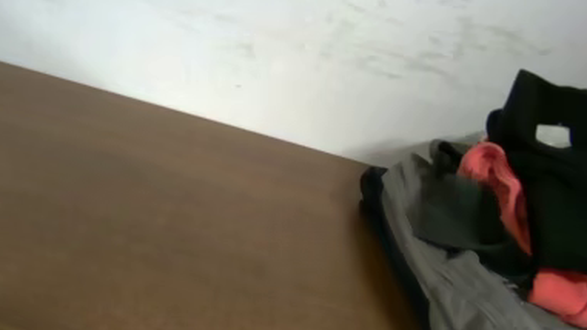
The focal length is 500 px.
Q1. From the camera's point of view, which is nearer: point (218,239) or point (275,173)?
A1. Point (218,239)

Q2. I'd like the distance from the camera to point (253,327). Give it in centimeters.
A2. 33.5cm

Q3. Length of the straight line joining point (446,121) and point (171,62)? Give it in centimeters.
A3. 33.4cm

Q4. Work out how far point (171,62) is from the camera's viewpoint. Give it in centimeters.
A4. 59.8cm

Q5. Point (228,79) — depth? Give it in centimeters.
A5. 60.3cm

